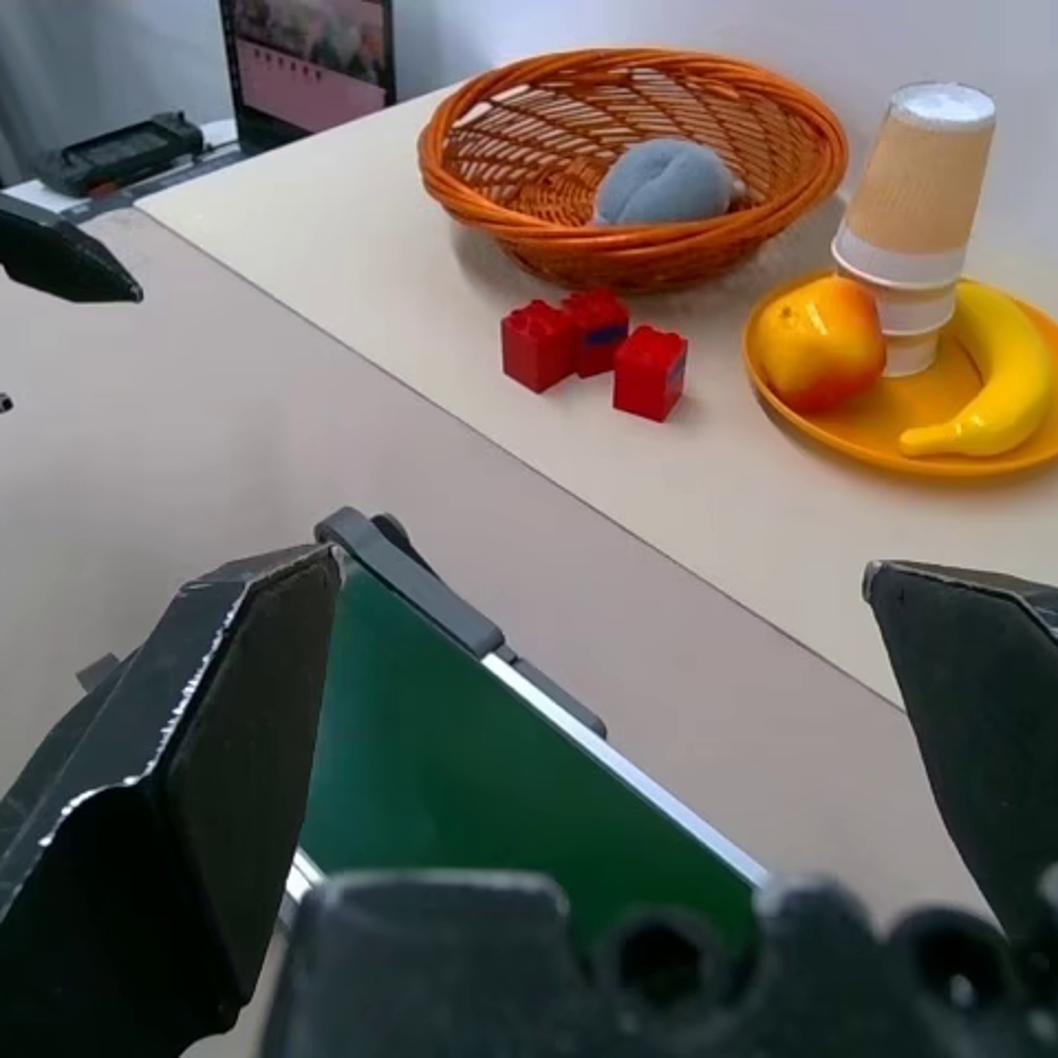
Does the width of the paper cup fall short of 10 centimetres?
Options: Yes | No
Yes
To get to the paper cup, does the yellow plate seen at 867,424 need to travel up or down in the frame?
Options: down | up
up
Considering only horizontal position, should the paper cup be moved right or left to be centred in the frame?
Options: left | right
left
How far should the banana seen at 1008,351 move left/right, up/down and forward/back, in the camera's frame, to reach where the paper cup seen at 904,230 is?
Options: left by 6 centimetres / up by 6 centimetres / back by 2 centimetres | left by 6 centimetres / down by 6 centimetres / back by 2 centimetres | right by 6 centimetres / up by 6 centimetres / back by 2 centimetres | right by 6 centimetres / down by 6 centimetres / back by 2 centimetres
left by 6 centimetres / up by 6 centimetres / back by 2 centimetres
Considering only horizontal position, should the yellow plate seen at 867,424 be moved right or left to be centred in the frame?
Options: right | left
left
